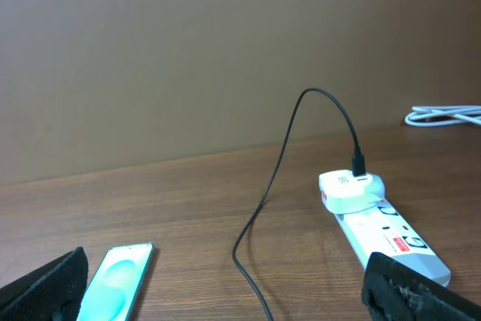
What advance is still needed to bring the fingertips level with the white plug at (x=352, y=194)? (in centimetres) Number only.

21.5

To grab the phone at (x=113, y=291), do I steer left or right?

left

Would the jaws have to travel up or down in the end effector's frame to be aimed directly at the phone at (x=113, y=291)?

down

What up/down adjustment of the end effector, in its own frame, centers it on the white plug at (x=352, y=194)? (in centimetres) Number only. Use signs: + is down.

10.3

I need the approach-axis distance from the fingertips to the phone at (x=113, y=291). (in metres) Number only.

0.165

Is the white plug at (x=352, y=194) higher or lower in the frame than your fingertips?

higher

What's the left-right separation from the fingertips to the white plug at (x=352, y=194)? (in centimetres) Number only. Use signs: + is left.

-14.4

